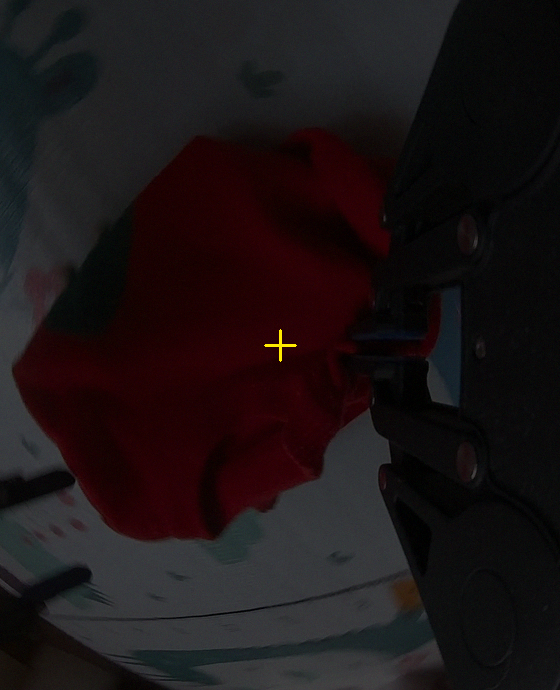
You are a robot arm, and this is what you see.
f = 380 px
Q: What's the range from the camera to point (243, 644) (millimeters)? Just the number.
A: 436
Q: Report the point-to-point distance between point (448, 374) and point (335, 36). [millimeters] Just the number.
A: 200
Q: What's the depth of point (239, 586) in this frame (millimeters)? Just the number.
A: 348
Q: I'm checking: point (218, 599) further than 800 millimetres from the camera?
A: No.
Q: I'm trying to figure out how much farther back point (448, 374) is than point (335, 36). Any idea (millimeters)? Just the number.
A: 71
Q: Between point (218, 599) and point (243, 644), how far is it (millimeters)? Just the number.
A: 162
